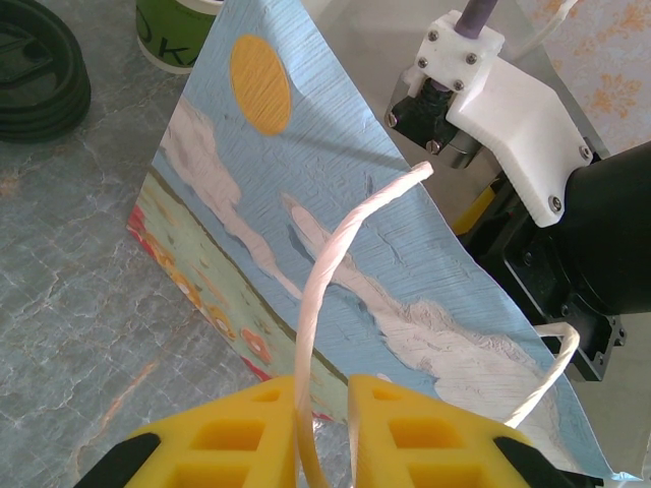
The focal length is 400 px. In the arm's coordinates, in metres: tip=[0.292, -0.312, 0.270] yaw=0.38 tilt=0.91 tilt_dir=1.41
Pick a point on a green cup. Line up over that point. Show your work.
Green cup: pixel (178, 36)
Spot straight below the gripper: (143, 377)
Offset right in the image ≈ -0.013 m (measured parallel to the ground, though from here the point appears right of the landing spot)
Offset up in the image ≈ 0.262 m
Image right, in the arm's axes = (cos(yaw), sin(yaw)) = (cos(0.38), sin(0.38)) = (0.929, 0.371)
Image up, in the arm's axes = (-sin(yaw), cos(yaw)) = (-0.371, 0.929)
Move = offset right × image right + offset up × image up = -0.013 × (0.929, 0.371) + 0.262 × (-0.371, 0.929) = (-0.109, 0.239) m
Target = tip + move = (0.292, -0.312) + (-0.109, 0.239) = (0.183, -0.073) m
Distance to move = √((-0.109)² + 0.239²) = 0.263 m
Lined up already (within 0.02 m)? 0.263 ≥ 0.02, so no
